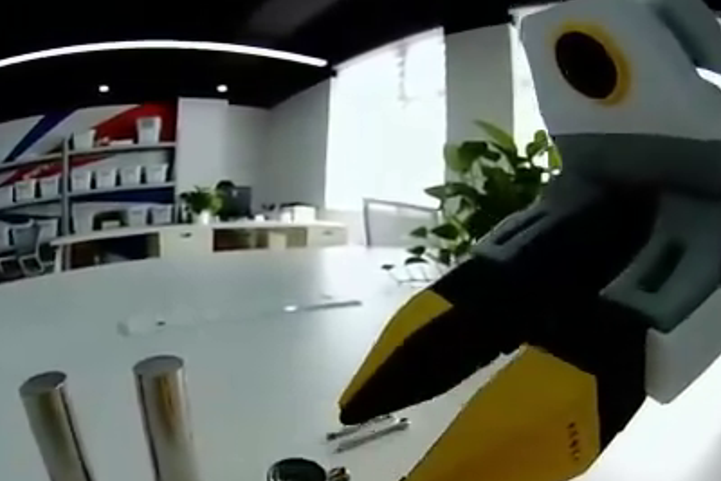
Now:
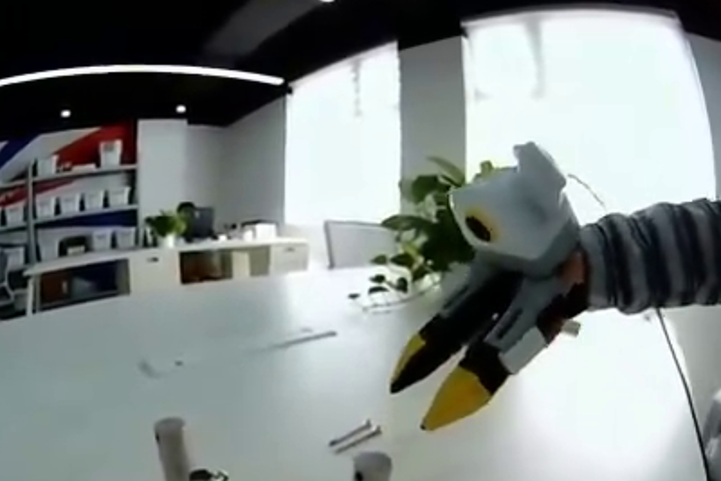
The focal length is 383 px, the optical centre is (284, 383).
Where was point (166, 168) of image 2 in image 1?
[206, 147]
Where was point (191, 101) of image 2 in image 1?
[233, 81]
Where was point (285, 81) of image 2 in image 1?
[329, 64]
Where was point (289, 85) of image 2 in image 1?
[333, 68]
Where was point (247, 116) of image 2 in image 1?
[290, 98]
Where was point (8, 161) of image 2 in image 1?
[44, 134]
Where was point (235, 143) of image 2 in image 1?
[277, 125]
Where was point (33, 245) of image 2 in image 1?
[66, 218]
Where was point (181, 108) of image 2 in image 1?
[222, 88]
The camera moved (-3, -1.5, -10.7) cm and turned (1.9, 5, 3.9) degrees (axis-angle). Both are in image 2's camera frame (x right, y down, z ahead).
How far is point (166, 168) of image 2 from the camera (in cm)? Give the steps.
Same point in image 1: (206, 147)
Lens distortion: too large to triangulate
Estimated depth ~ 465.9 cm
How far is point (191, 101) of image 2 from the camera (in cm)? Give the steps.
Same point in image 1: (233, 81)
Lens distortion: too large to triangulate
Estimated depth ~ 434.8 cm
